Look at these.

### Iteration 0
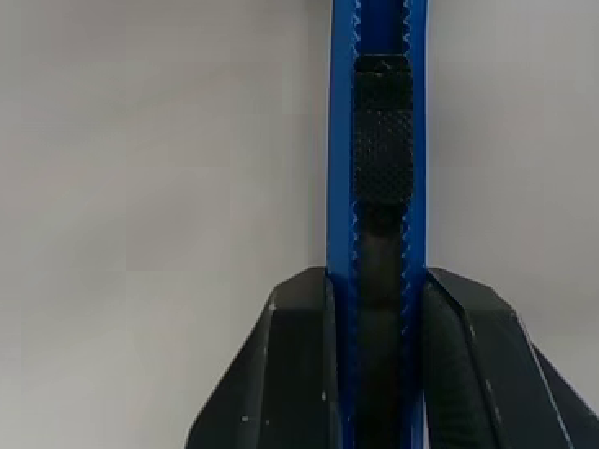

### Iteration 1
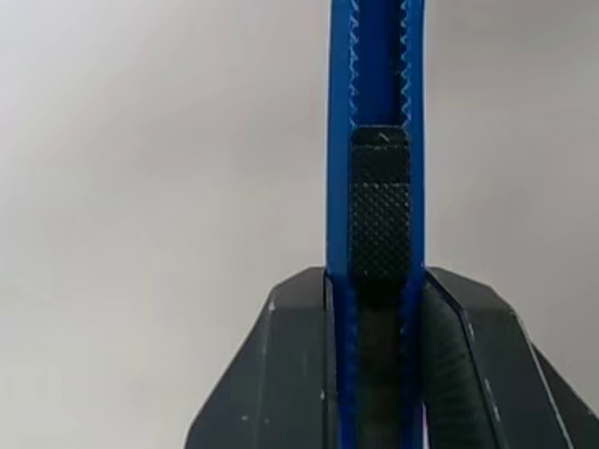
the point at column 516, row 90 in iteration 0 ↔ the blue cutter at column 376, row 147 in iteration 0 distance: 3.4 cm
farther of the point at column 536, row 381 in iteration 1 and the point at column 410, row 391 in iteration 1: the point at column 410, row 391 in iteration 1
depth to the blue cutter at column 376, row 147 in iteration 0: 9.1 cm
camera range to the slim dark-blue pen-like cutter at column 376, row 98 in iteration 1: 9.6 cm
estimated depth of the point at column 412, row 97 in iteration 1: 9.4 cm
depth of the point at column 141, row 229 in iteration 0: 10.7 cm
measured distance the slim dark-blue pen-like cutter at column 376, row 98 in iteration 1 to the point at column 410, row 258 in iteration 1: 2.5 cm
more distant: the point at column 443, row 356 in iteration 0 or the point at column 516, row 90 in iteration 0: the point at column 516, row 90 in iteration 0
